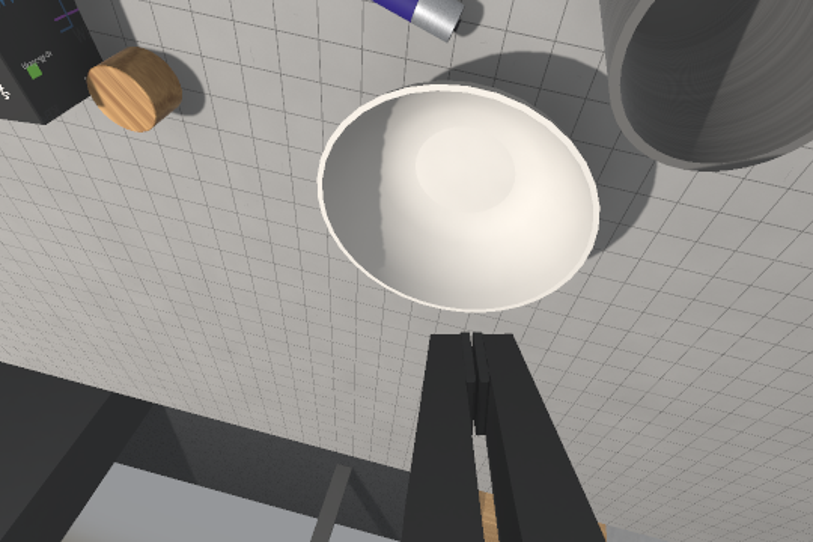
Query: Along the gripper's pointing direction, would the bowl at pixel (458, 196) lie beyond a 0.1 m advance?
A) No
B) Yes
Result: B) Yes
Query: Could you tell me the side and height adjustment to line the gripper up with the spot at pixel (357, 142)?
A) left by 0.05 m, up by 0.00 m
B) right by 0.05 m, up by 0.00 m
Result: A) left by 0.05 m, up by 0.00 m
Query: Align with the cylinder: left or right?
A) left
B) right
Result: A) left
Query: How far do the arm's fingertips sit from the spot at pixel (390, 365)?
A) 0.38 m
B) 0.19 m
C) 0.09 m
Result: A) 0.38 m
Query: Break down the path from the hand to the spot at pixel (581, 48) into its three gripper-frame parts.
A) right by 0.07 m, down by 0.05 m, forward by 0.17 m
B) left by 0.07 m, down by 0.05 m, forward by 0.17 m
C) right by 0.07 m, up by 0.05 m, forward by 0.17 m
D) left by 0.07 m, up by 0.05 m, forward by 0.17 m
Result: C) right by 0.07 m, up by 0.05 m, forward by 0.17 m
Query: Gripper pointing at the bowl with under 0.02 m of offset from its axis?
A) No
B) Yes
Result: A) No
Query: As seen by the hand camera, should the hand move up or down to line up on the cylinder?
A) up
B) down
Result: A) up
